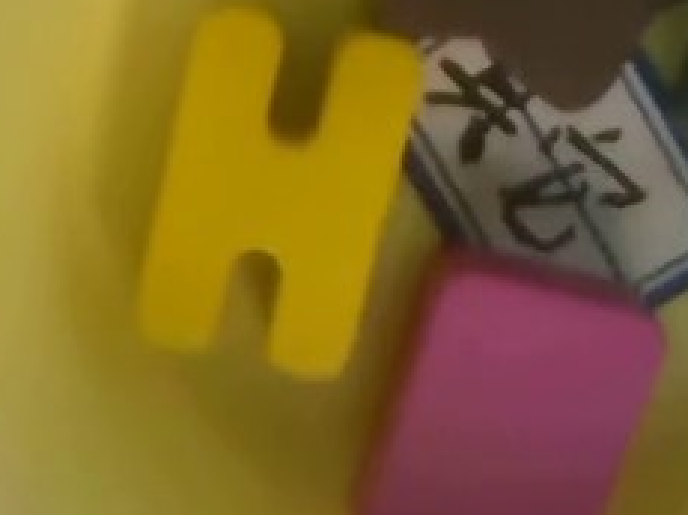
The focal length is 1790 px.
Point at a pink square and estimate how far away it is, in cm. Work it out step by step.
Position in the image: (534, 361)
Opposite edges: (396, 390), (618, 470)
Size in the image = √((618 - 396)² + (470 - 390)²) = 236 px
Real size ≈ 2.3 cm
Distance from the camera = focal length · real size / size in the image = 1790 · 2.3 / 236 = 17.4 cm
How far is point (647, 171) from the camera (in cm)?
18.1
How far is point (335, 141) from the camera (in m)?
0.173
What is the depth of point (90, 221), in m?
0.179
